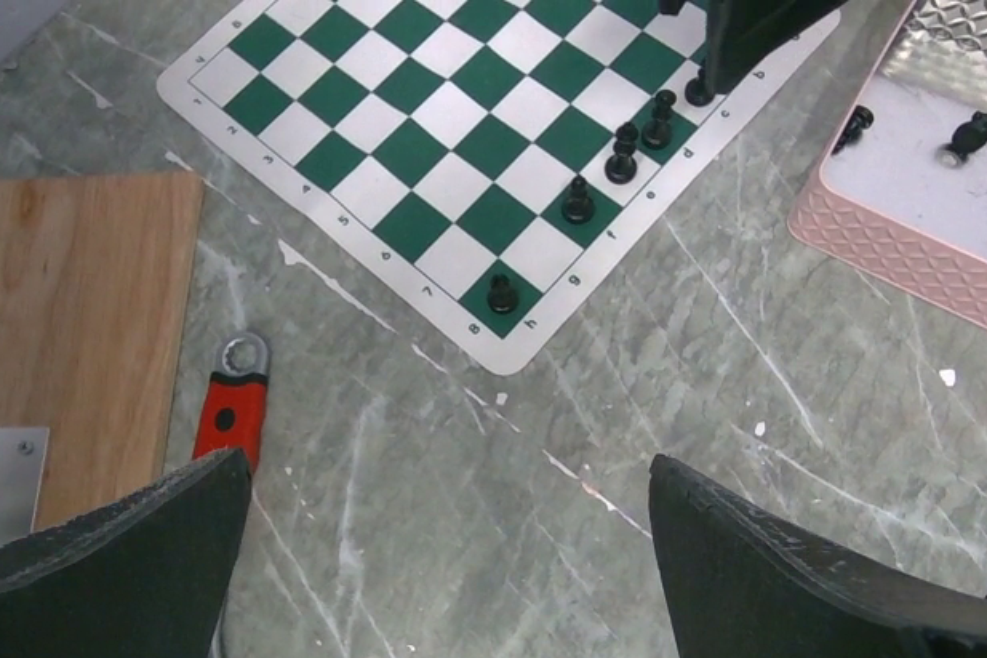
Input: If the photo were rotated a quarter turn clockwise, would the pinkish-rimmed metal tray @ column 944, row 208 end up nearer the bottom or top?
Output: bottom
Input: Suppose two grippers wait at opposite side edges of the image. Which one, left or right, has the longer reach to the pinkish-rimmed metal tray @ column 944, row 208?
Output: left
